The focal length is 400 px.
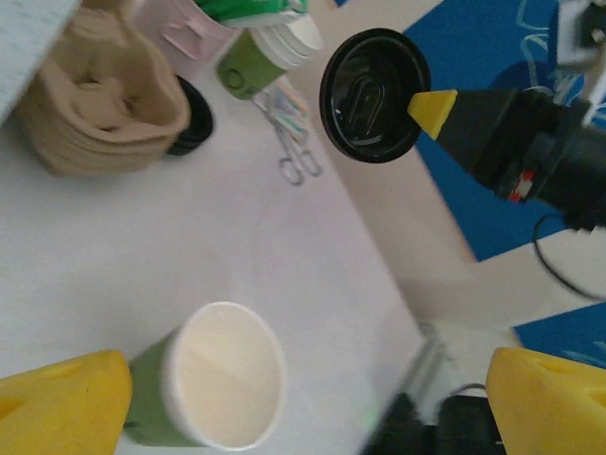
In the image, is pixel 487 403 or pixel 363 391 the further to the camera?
pixel 363 391

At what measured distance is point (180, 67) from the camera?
437 millimetres

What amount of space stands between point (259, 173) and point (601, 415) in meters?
0.503

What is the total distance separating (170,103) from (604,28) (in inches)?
12.13

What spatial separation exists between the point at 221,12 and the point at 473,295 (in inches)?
23.75

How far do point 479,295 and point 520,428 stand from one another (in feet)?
2.239

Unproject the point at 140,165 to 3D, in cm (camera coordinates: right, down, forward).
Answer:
(-13.9, -5.3, 33.6)

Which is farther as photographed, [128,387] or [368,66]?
[368,66]

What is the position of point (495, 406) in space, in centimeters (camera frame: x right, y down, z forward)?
(4.5, 4.1, 9.2)

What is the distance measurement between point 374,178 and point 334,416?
1.461ft

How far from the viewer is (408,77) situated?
11.24 inches

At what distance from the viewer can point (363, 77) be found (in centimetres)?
28.3

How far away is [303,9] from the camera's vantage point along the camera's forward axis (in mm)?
365

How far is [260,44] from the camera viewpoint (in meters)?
0.485

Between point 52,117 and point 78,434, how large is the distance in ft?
0.850

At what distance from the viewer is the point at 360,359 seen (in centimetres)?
53.5

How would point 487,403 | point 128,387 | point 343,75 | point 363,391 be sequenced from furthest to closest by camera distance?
1. point 363,391
2. point 487,403
3. point 343,75
4. point 128,387

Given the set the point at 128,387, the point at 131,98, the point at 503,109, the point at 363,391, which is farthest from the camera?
the point at 363,391

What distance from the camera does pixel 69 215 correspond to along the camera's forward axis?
0.320m

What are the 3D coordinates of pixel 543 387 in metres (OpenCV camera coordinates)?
(0.045, 0.030, 0.074)

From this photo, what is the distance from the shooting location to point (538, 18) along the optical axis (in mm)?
582

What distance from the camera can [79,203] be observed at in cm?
33.1
